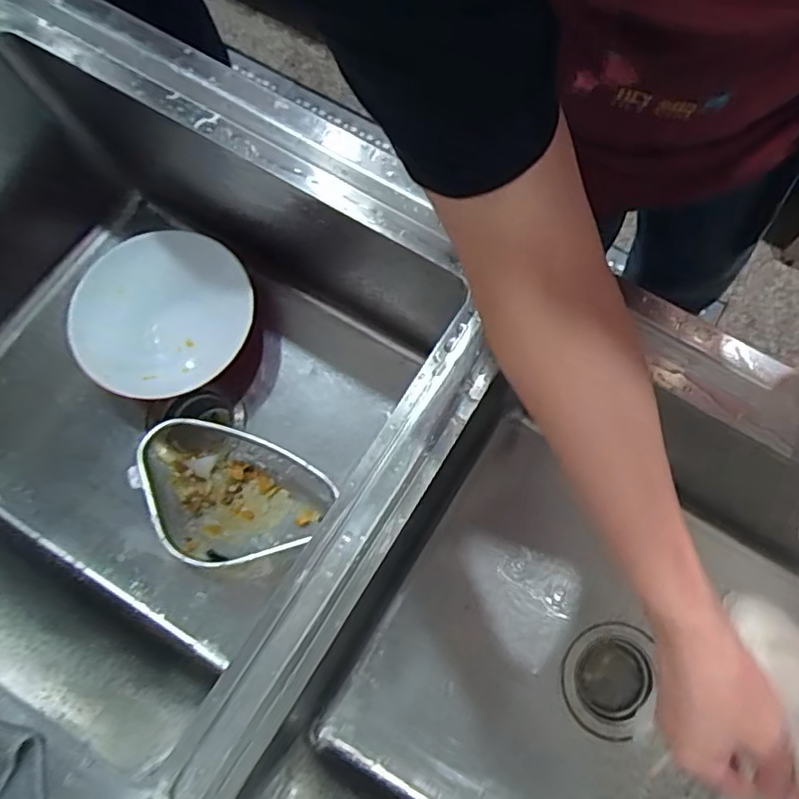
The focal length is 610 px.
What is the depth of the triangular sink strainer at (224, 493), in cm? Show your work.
Edges: (142, 492), (339, 492)
Physical span ≈ 20.6 cm
Span in the image = 339 - 142 = 197 px
Depth = focal length · physical span / span in the image = 610 · 20.6 / 197 = 63.8 cm
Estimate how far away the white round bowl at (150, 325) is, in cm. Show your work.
Edges: (66, 314), (254, 314)
Physical span ≈ 21.8 cm
Span in the image = 254 - 66 = 188 px
Depth = focal length · physical span / span in the image = 610 · 21.8 / 188 = 70.7 cm
